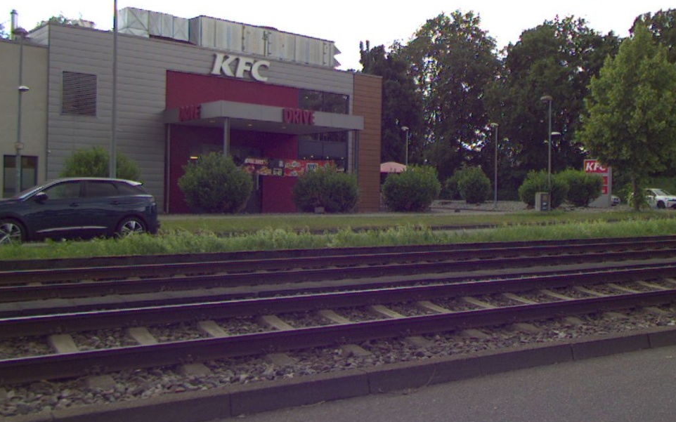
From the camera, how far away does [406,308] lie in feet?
24.6

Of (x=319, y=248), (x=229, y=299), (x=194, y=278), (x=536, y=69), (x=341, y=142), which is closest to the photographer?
(x=229, y=299)

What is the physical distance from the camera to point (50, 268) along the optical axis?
938 centimetres

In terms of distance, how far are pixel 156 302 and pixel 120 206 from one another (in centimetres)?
957

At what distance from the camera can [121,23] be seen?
32686 mm

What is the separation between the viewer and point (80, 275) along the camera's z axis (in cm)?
949

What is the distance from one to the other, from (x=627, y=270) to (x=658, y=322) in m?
3.81

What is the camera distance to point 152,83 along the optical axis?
31.9 meters

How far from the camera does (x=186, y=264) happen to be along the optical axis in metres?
10.4

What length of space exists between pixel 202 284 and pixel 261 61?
28364mm

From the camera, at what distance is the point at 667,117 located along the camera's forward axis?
34.2 metres

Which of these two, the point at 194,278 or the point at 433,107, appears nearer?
the point at 194,278

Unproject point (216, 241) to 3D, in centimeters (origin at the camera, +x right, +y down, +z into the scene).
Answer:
(-209, 50, 1192)

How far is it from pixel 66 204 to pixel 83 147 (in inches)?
367

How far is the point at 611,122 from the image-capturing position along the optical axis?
35273mm

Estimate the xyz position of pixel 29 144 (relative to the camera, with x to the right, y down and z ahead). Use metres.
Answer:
(-12.78, -2.67, 28.56)

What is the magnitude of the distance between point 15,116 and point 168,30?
30.1 feet

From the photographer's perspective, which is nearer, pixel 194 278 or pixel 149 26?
pixel 194 278

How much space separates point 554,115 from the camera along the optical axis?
65.4 meters

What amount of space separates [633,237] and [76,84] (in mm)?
23441

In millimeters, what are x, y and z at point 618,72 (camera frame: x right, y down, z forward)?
(14766, -6999, 36174)

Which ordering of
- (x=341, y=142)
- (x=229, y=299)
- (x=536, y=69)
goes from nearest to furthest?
(x=229, y=299)
(x=341, y=142)
(x=536, y=69)
